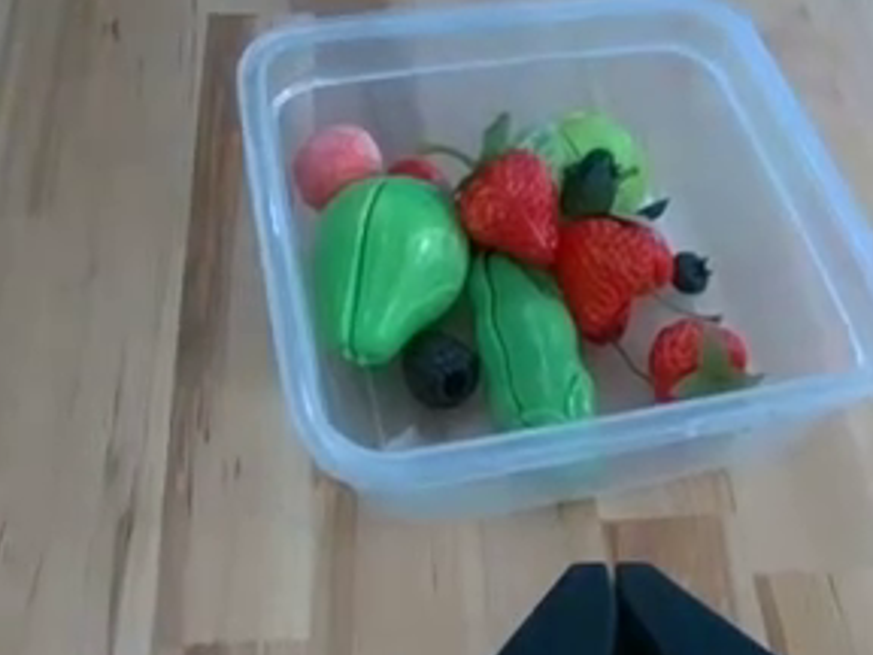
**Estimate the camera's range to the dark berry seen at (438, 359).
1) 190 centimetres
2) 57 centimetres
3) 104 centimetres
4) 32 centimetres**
4

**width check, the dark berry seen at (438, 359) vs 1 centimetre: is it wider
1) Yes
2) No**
1

